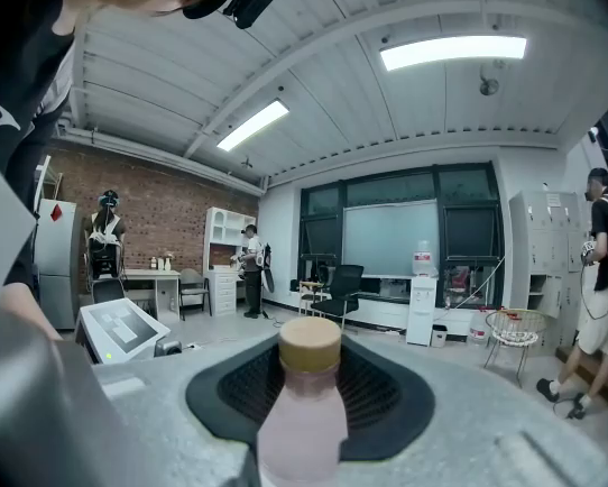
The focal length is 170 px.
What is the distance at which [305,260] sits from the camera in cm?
345.8

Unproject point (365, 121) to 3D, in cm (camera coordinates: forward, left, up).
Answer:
(189.8, -77.8, 161.7)

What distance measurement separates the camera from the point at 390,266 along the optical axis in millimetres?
2454

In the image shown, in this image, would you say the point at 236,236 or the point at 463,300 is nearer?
the point at 463,300

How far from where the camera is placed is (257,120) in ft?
5.251

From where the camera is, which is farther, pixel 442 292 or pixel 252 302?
pixel 252 302

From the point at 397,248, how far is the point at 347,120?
1.989 meters

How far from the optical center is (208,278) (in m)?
2.630

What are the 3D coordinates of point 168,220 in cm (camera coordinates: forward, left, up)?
(245.5, 226.3, 40.2)

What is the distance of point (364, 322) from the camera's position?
7.474 feet

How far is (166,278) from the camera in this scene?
195.0 centimetres

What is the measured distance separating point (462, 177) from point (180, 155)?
15.843 ft

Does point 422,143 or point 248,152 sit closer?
point 422,143

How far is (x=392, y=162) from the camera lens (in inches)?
90.92

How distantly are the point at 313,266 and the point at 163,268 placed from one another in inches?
103.68

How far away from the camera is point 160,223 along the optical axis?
235.1 cm

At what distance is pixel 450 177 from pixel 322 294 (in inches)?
108.74
